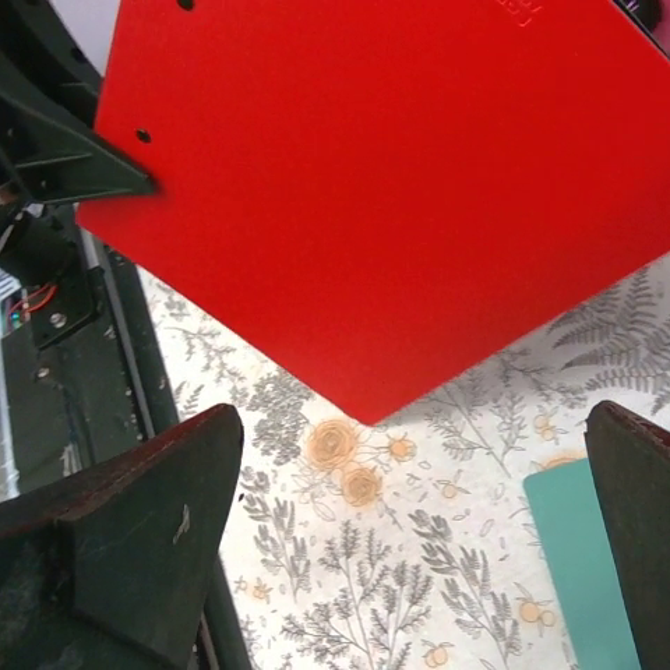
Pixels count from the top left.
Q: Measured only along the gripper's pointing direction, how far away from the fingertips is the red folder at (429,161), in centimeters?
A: approximately 13.9 centimeters
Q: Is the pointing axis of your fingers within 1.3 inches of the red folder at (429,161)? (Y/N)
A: Y
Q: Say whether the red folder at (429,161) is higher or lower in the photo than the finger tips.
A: higher
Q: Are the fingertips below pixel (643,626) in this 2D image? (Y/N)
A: N
